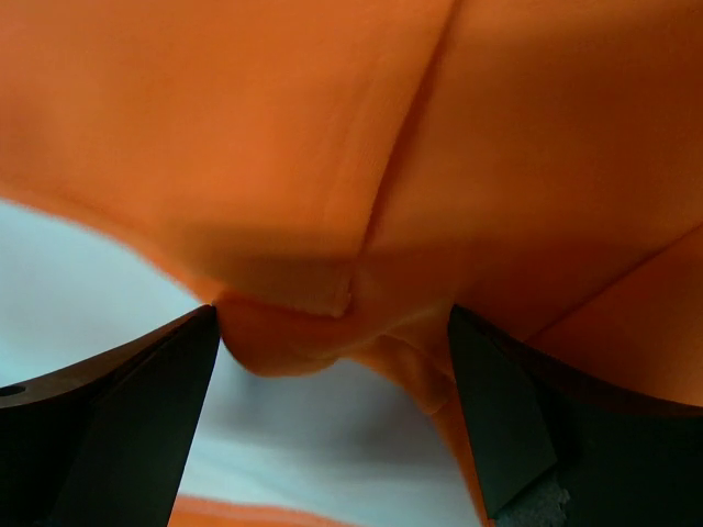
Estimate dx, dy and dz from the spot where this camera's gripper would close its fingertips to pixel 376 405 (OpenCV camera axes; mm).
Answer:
(17, 43, 39)

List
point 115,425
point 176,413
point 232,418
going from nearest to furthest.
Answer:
point 115,425 < point 176,413 < point 232,418

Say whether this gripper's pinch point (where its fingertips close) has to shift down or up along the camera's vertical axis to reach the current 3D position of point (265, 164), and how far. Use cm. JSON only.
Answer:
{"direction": "up", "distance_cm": 4.7}

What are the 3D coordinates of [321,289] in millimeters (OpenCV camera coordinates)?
(-10, 6, 137)

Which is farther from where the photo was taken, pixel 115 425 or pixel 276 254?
pixel 276 254

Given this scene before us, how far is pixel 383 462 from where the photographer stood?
20.7cm

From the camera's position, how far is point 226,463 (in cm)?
23.8

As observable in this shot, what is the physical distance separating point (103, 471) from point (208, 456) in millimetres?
175

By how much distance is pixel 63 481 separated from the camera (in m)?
0.069

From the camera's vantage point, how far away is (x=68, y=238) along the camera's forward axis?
0.621 ft

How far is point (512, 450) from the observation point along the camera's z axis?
0.093 metres

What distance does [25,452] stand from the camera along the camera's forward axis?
61 millimetres

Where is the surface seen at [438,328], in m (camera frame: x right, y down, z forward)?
(0.029, 0.020, 0.145)

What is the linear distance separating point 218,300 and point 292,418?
86 mm

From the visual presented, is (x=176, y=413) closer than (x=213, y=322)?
Yes

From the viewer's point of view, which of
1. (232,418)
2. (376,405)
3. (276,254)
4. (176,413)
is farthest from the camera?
(232,418)

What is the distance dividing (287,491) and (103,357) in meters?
0.177

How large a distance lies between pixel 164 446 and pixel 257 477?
14.9 centimetres

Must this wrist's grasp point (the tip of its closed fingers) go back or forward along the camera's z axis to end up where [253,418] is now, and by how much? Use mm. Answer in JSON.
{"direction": "forward", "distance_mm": 66}

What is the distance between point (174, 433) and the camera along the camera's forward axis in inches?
4.40

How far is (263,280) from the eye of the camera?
140 mm

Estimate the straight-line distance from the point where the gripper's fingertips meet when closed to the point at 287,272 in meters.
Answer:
0.025

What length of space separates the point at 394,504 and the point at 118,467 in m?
0.172

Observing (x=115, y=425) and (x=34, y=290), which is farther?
(x=34, y=290)

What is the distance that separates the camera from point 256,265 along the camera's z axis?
137 millimetres

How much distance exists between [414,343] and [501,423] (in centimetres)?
5.2

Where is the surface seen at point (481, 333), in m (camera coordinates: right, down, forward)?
(0.036, 0.017, 0.118)
